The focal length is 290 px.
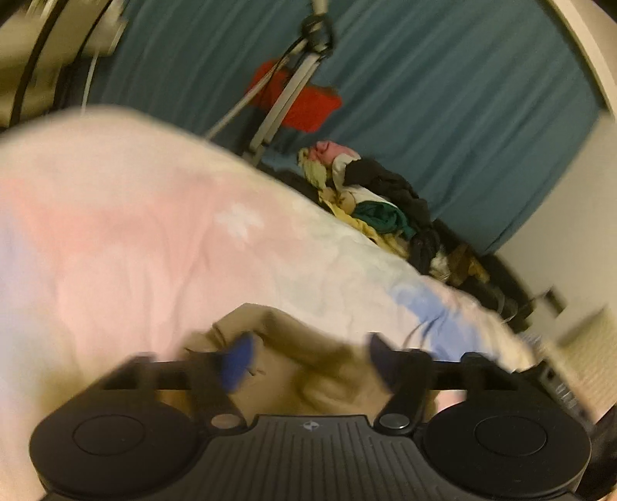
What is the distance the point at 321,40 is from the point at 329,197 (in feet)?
2.12

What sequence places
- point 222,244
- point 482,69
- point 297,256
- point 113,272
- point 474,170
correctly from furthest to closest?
point 474,170
point 482,69
point 297,256
point 222,244
point 113,272

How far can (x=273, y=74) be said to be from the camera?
32.76 inches

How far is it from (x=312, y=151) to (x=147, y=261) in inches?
44.98

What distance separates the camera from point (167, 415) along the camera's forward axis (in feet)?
0.18

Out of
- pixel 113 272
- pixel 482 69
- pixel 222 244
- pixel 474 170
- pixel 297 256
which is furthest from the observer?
pixel 474 170

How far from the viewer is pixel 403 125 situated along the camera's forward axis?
52.40 inches

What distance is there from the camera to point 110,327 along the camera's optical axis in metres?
0.18

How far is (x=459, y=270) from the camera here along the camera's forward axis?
1302 mm

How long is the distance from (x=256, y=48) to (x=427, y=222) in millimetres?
1170

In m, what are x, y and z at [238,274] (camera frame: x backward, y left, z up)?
(-0.302, 0.083, -0.011)

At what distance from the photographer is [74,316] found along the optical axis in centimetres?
15.7

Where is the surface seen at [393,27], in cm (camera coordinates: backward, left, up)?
(-101.6, -39.2, 118.5)

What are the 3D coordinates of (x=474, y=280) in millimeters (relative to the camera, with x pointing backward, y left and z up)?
(-1111, -697, -73)

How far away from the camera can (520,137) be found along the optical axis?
130.7cm

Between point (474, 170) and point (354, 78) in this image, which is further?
point (474, 170)

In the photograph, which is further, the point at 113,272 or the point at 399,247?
the point at 399,247

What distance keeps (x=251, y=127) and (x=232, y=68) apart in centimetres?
36.4

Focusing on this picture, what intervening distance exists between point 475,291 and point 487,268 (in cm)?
66.7

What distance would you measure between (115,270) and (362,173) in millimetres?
1044

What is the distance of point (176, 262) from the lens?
0.26m

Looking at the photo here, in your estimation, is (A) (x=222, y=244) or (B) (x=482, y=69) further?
(B) (x=482, y=69)

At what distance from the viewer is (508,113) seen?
1.23m
